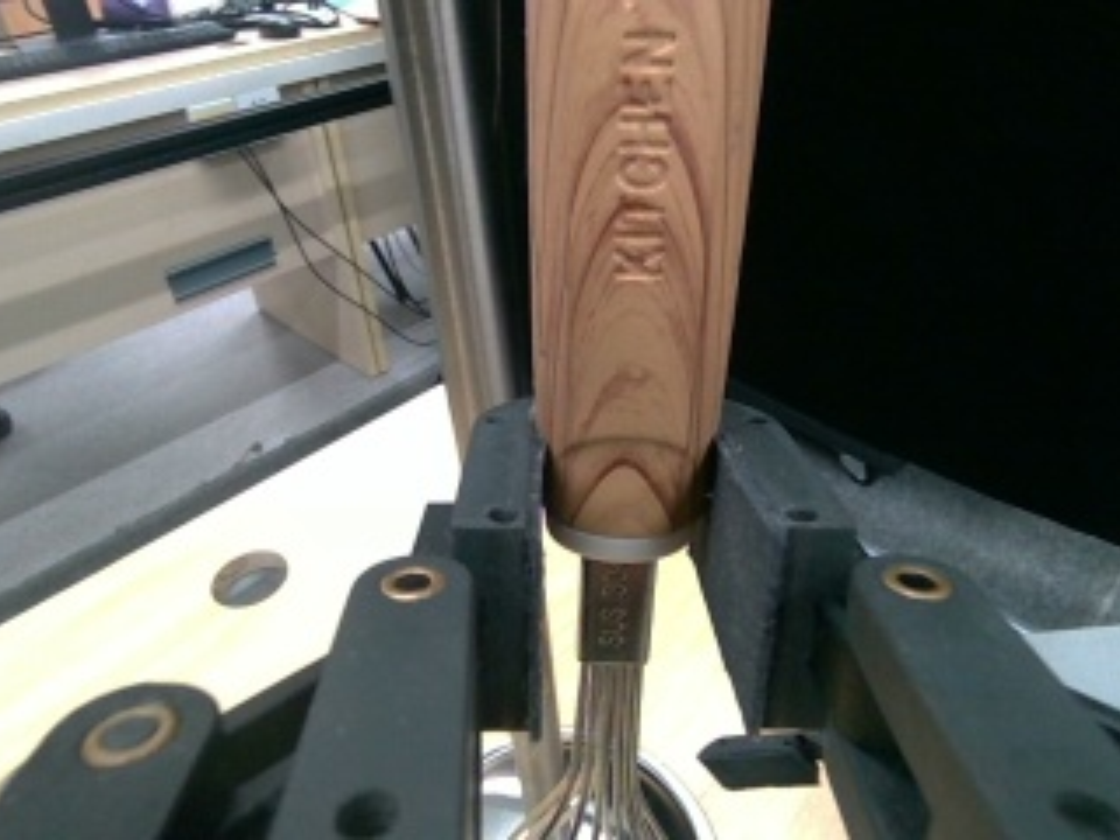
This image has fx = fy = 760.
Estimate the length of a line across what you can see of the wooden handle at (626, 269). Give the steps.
Physical size: about 2.3 cm
Endpoints: (533, 269), (736, 269)
Apparent size = 736 - 533 = 203 px
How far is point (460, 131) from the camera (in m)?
0.142
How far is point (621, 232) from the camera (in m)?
0.082
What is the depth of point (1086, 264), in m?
0.915
